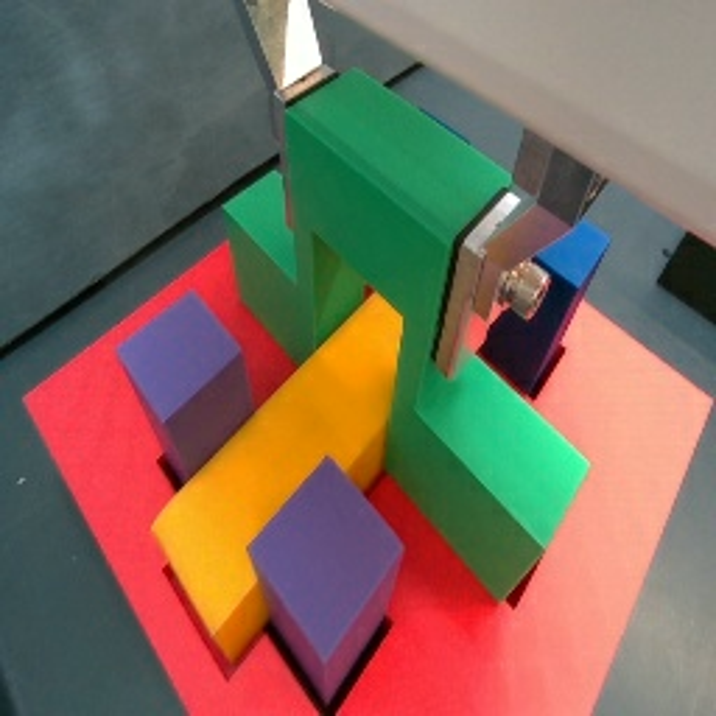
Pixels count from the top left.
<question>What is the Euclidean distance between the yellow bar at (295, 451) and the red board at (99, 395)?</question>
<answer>Straight line: 10.2 centimetres.</answer>
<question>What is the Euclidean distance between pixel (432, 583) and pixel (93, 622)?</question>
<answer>Straight line: 15.8 centimetres.</answer>
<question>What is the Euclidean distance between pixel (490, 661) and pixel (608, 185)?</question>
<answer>Straight line: 34.0 centimetres.</answer>
